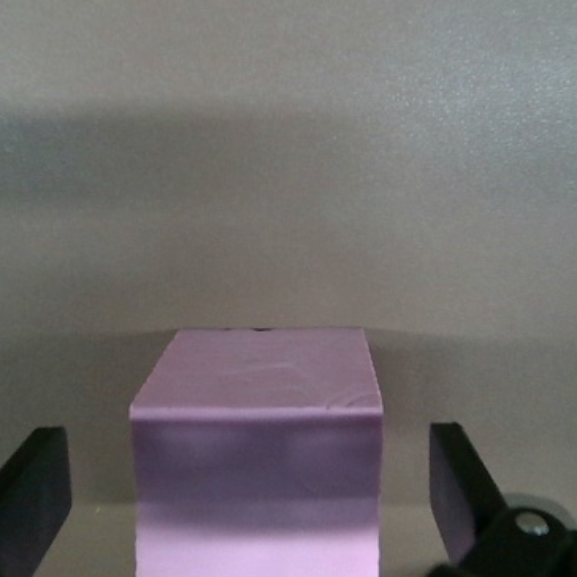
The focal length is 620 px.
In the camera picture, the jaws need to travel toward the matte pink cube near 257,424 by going up.
